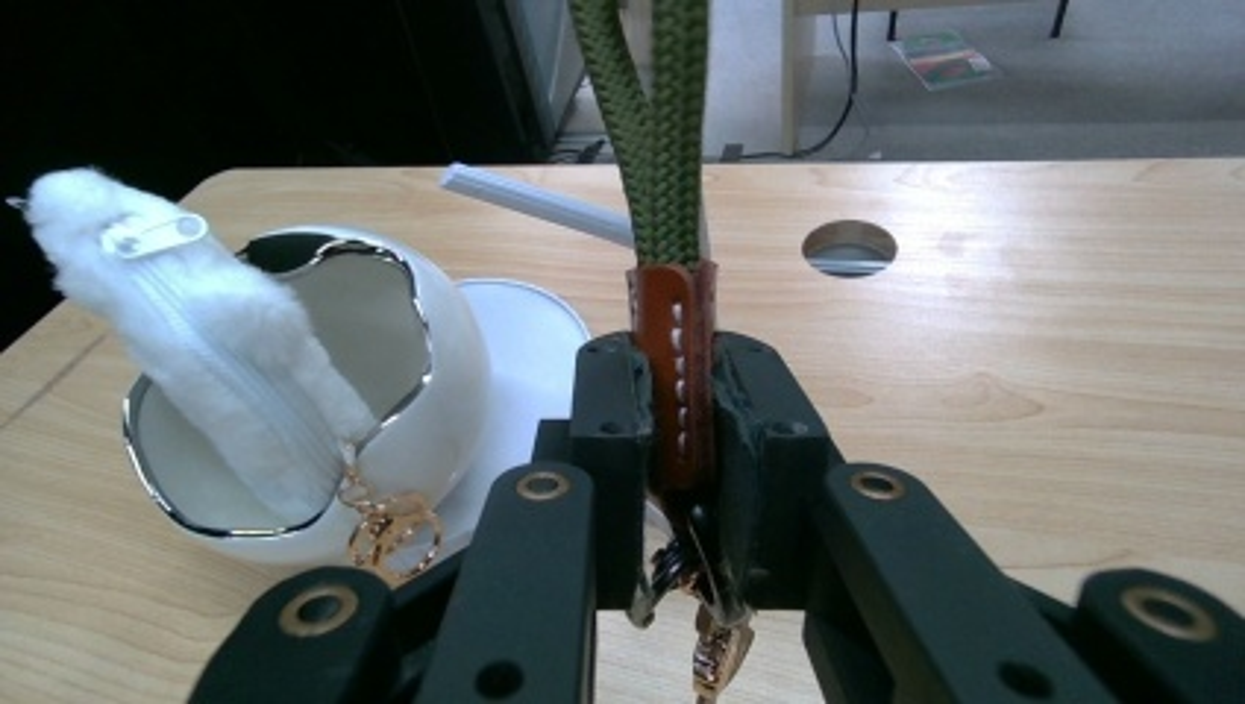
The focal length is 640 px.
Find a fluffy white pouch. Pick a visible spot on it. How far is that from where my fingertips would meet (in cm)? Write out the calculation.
Where the fingertips would meet: at (671, 388), depth ≈ 11.2 cm
Fluffy white pouch: at (212, 327), depth ≈ 16.5 cm
Ahead = object depth - fingertip depth = 16.5 - 11.2 = 5.3 cm
Right of the fingertips ≈ -11.5 cm
Down from the fingertips ≈ -1.3 cm
Distance = sqrt(ahead^2 + right^2 + down^2) = sqrt(5.3^2 + (-11.5)^2 + (-1.3)^2) = 12.7 cm
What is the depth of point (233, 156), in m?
1.275
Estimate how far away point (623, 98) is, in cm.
8.8
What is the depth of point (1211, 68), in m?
1.452
